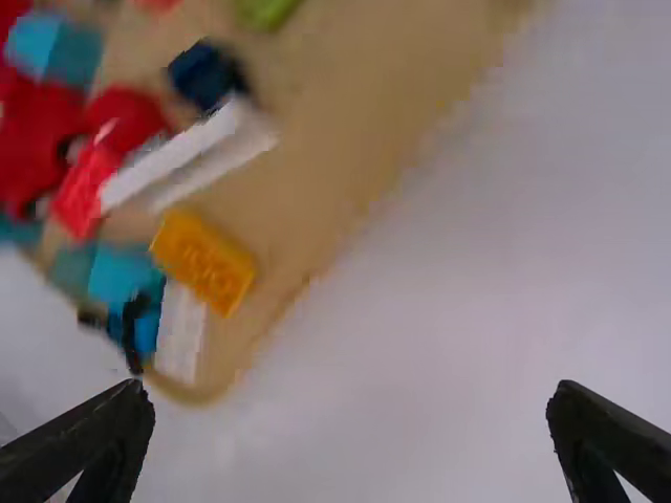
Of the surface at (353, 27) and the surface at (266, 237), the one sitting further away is the surface at (266, 237).
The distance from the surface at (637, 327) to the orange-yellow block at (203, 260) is 24.0 cm.
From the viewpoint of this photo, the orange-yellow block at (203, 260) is 24.7 cm away.
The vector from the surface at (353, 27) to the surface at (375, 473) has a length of 26.4 cm.
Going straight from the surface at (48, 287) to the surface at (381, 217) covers 26.2 cm.
